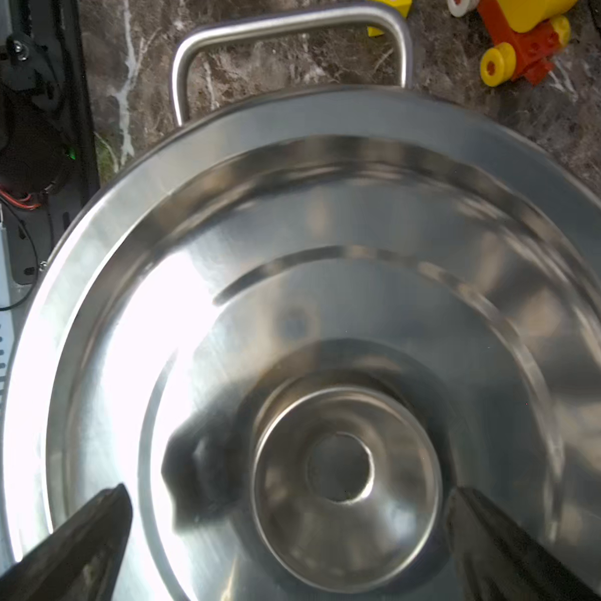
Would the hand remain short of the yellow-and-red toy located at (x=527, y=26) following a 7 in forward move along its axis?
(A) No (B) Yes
B
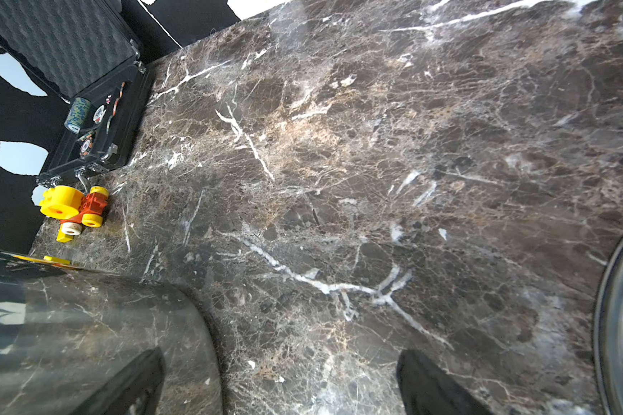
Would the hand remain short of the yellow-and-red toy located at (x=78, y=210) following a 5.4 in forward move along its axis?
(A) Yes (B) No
A
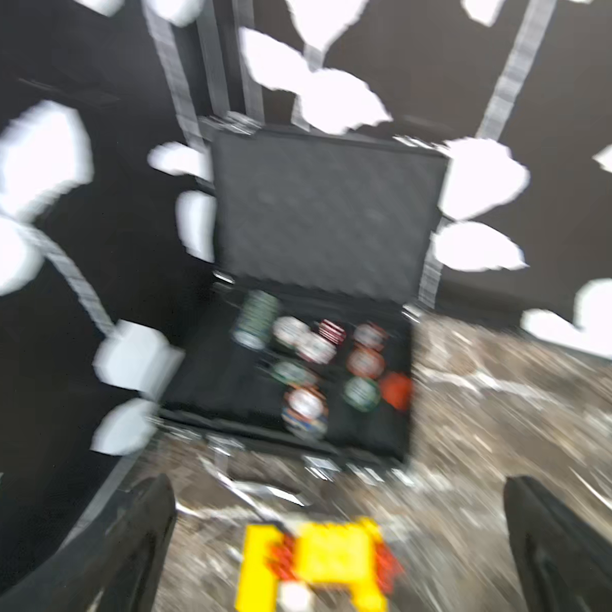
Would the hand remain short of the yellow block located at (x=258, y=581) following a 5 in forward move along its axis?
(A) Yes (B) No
B
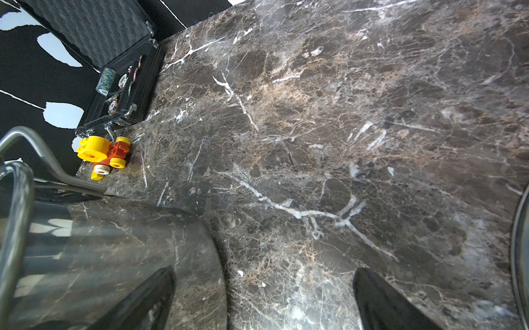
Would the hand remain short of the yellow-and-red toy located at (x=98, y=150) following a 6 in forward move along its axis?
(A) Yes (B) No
A
